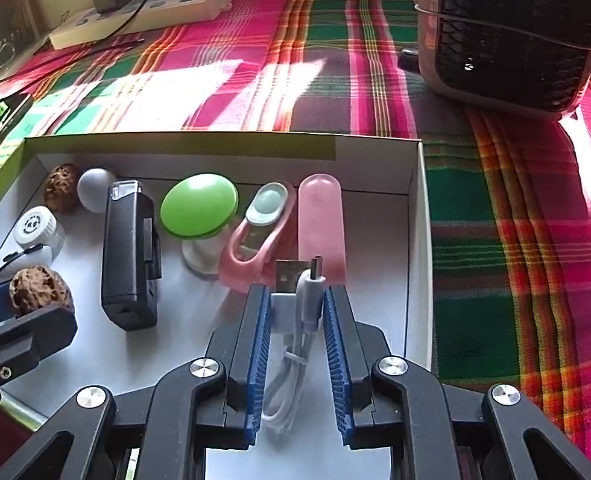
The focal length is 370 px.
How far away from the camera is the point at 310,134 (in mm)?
158

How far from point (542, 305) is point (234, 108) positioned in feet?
0.705

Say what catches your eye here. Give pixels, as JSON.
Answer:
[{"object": "white cable", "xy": [295, 341]}]

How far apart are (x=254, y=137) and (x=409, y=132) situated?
9.6 cm

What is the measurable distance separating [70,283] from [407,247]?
167 mm

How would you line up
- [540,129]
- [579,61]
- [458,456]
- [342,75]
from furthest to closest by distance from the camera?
[342,75] → [540,129] → [579,61] → [458,456]

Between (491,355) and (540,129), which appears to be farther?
(540,129)

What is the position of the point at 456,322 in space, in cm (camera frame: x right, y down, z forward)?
(6.5, 3.5, 14.0)

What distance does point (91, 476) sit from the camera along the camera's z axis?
0.051 m

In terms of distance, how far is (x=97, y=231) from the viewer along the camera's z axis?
0.604 ft

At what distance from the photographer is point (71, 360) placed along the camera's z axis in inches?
5.63

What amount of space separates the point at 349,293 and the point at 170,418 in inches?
3.86

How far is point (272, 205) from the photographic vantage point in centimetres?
15.2

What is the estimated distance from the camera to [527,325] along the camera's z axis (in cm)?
13.3

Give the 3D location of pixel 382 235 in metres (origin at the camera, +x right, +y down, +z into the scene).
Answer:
(0.039, -0.002, 0.164)

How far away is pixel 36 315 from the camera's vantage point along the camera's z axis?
110mm

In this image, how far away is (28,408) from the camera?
0.127 meters

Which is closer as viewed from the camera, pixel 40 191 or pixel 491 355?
pixel 491 355
